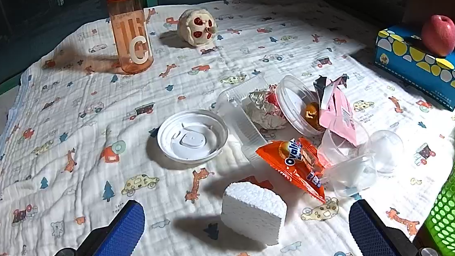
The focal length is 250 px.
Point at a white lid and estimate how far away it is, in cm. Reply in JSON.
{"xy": [193, 136], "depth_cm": 34.4}
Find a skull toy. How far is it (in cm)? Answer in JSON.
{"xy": [195, 27], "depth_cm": 51.2}
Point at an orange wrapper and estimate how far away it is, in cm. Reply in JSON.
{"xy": [293, 158], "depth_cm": 24.8}
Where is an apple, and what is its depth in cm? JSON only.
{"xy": [440, 33], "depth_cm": 35.2}
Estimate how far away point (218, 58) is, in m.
0.515
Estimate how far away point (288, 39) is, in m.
0.589
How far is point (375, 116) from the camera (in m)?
0.384
